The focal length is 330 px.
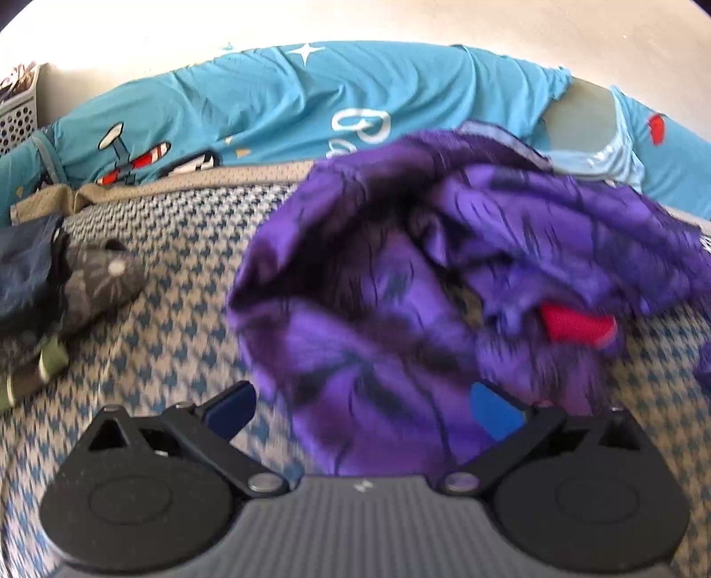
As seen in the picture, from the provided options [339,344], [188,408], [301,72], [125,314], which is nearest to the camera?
[188,408]

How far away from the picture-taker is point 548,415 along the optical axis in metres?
0.081

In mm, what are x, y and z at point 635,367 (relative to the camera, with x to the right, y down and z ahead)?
(216, 48, 194)

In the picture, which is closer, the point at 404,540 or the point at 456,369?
the point at 404,540

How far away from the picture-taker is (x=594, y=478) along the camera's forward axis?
5.1 cm

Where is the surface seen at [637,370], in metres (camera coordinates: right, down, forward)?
(0.216, 0.050, 0.192)

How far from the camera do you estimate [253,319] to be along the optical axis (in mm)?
186

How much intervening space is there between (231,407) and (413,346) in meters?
0.118

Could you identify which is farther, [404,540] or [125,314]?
[125,314]

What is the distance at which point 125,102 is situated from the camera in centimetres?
33.5

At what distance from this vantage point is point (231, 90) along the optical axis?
1.121ft

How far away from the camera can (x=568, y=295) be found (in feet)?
0.561

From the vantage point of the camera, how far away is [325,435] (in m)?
0.160

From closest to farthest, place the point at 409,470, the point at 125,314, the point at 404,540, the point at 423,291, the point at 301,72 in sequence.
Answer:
1. the point at 404,540
2. the point at 409,470
3. the point at 423,291
4. the point at 125,314
5. the point at 301,72

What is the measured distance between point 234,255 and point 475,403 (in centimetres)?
23.9

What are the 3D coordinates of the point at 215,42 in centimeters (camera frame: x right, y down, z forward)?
(-23.1, -41.3, 35.3)

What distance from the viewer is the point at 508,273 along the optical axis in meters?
0.221

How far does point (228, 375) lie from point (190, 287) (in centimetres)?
10.1

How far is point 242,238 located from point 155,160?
0.262m

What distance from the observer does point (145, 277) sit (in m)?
0.239

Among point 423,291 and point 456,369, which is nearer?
point 456,369

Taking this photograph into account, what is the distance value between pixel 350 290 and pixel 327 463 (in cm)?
12.2

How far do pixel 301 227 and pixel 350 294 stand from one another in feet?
0.211
